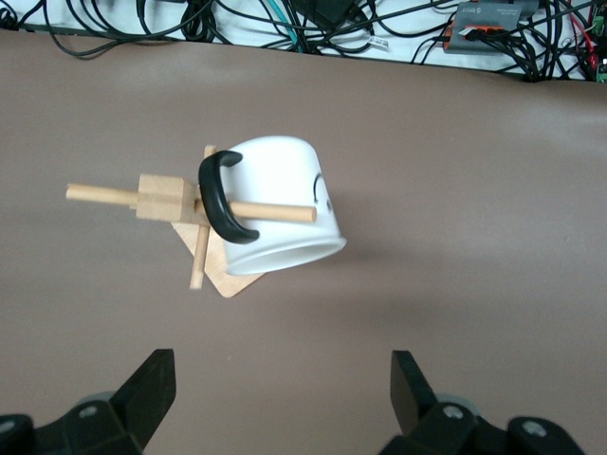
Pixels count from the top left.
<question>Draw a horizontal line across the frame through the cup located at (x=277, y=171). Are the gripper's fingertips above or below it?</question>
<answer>below</answer>
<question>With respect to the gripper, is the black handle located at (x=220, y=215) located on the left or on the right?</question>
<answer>left</answer>
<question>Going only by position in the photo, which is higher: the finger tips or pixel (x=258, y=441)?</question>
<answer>the finger tips</answer>
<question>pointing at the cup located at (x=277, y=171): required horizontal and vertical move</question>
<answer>9 mm to the left, 95 mm up</answer>
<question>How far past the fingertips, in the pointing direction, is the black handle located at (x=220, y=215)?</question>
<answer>66 mm</answer>
